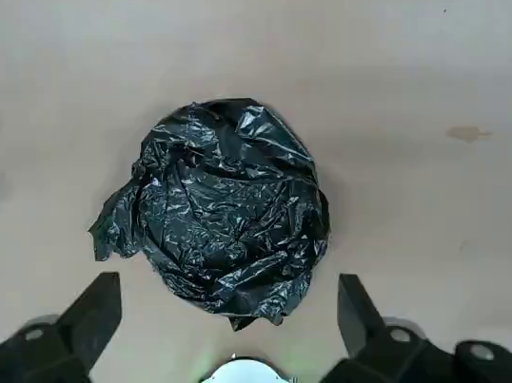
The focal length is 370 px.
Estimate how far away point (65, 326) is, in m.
0.107
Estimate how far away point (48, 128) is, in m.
0.589
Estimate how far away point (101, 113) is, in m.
0.580
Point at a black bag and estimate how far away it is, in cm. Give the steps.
Pixel: (223, 204)
Endpoints: (137, 160), (323, 254)
Size in the image = √((323 - 137)² + (254 - 160)²) = 208 px
Actual size ≈ 33.1 cm
Depth = focal length · actual size / size in the image = 370 · 33.1 / 208 = 58.9 cm
